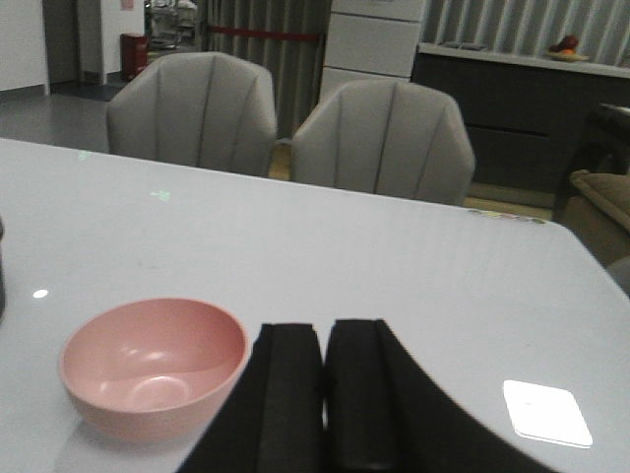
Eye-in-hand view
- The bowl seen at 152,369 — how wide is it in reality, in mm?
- I'd put it at 125 millimetres.
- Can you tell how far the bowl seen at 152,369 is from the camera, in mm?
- Close to 405 millimetres.
